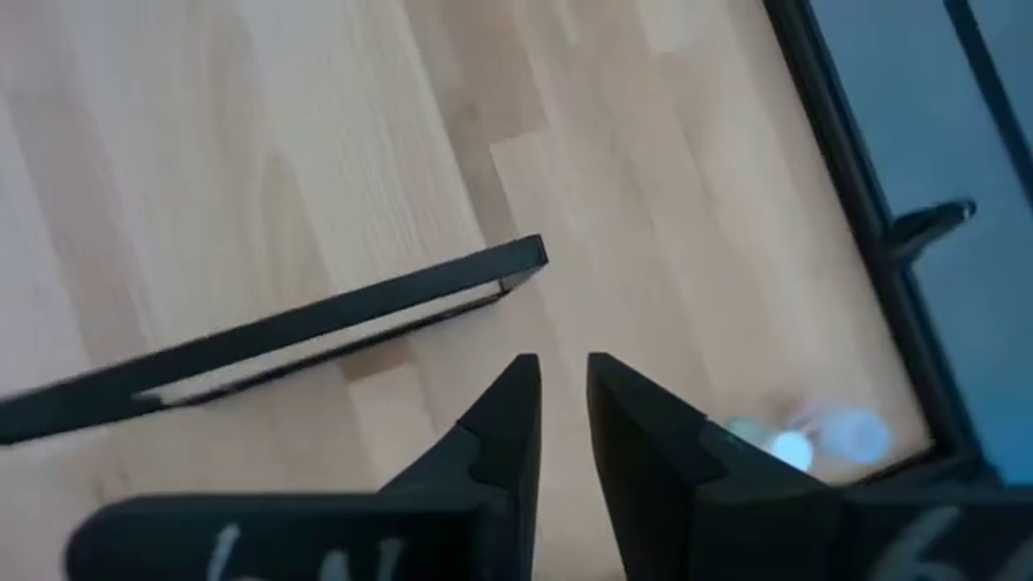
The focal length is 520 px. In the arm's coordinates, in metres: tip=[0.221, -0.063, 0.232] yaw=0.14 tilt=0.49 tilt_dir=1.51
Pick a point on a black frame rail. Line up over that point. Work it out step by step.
Black frame rail: at (105, 396)
Where the gripper would land: (494, 358)
Gap right in the picture ~ -0.129 m
Gap up in the picture ~ -0.009 m
Picture right, in the arm's axes = (cos(yaw), sin(yaw)) = (cos(0.14), sin(0.14)) = (0.990, 0.140)
Picture up, in the arm's axes = (-sin(yaw), cos(yaw)) = (-0.140, 0.990)
Move = gap right * picture right + gap up * picture up = -0.129 * (0.990, 0.140) + (-0.009) * (-0.140, 0.990) = (-0.126, -0.027) m
New position = tip + move = (0.221, -0.063) + (-0.126, -0.027) = (0.095, -0.090) m
Distance to move = sqrt((-0.126)**2 + (-0.027)**2) = 0.129 m
Already lined up (within 0.02 m)? 0.129 >= 0.02, so no
